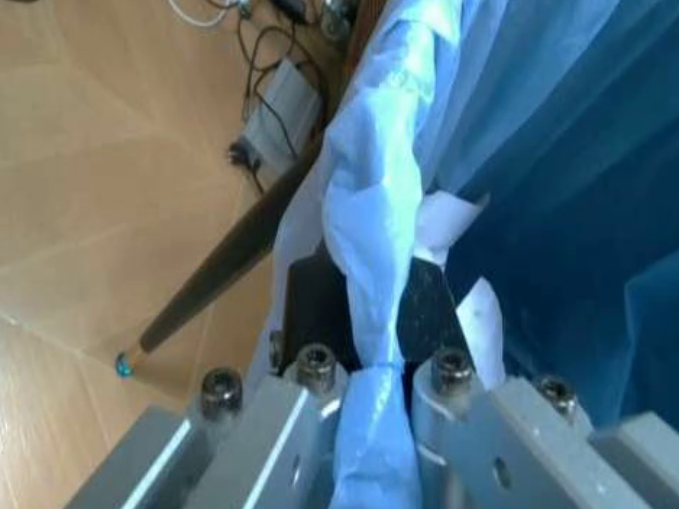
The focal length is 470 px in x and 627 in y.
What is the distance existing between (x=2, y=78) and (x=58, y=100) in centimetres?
9.3

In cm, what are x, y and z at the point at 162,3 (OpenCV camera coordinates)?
(-41.4, -44.2, 107.6)

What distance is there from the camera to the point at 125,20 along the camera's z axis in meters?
1.00

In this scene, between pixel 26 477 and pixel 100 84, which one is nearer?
pixel 26 477

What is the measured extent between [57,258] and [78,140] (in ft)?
0.61

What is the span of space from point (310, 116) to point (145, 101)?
1.328 ft

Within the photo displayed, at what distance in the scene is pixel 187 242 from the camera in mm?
951

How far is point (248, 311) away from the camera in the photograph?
994mm

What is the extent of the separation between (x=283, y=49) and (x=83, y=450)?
885 millimetres

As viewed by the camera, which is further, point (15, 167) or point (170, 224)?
point (170, 224)

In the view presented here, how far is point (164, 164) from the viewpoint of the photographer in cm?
96.6

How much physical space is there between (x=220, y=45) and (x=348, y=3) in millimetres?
407

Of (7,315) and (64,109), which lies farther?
(64,109)

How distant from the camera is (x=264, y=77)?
1203 millimetres

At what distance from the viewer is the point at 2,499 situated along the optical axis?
663 mm

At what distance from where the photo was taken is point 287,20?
4.312 ft

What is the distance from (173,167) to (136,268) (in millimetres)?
192

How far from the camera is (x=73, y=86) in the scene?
89.4 cm

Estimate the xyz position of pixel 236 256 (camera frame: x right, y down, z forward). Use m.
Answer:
(-0.126, 0.002, 0.571)

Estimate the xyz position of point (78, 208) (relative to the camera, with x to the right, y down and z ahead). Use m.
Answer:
(-0.479, -0.063, 0.839)

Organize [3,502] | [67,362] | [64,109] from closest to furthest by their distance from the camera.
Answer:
1. [3,502]
2. [67,362]
3. [64,109]

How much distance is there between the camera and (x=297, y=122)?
1.16m

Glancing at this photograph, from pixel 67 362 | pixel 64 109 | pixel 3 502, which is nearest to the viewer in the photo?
pixel 3 502
